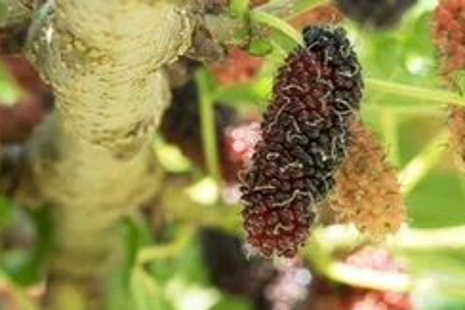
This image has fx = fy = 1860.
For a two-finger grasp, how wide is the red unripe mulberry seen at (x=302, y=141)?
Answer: 1.1 cm
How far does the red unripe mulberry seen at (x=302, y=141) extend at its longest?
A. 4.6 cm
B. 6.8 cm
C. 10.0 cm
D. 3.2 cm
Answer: D. 3.2 cm
